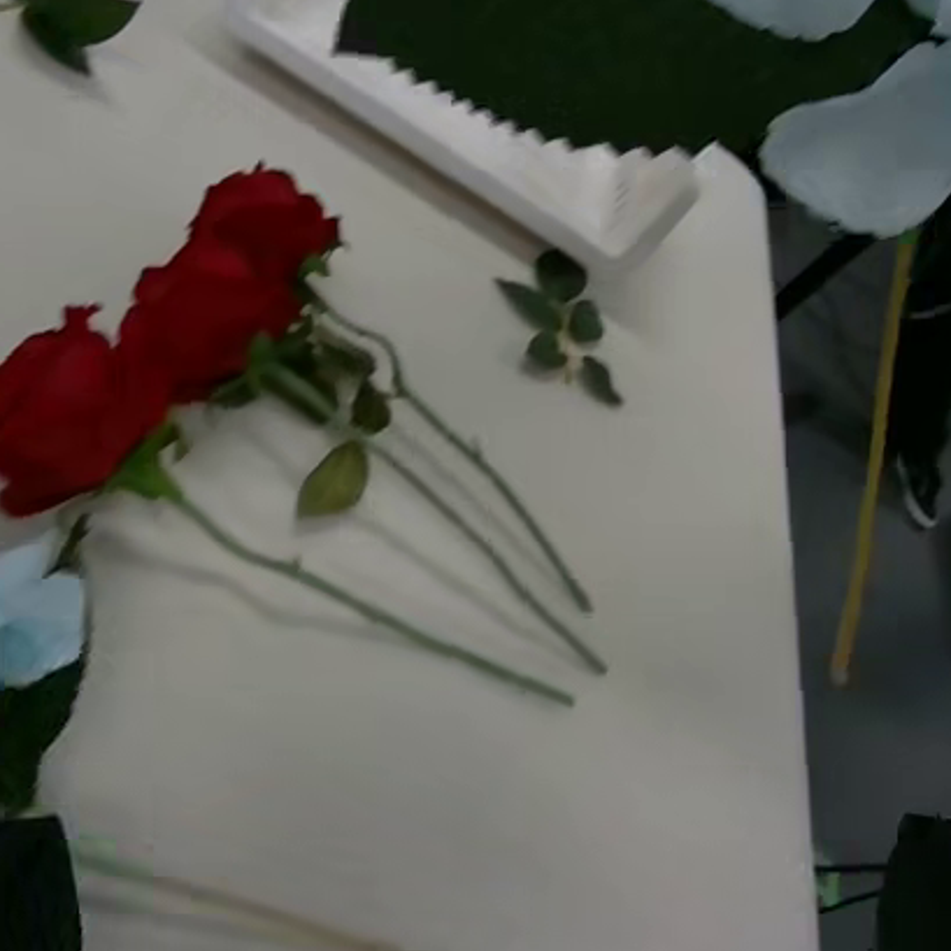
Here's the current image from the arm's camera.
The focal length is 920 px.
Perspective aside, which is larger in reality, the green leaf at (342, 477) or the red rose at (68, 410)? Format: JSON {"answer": "red rose"}
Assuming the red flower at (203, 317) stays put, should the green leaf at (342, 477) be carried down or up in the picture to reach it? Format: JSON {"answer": "up"}
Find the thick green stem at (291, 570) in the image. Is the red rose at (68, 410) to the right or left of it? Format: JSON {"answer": "left"}
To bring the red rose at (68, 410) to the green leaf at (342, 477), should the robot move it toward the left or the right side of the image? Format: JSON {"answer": "right"}
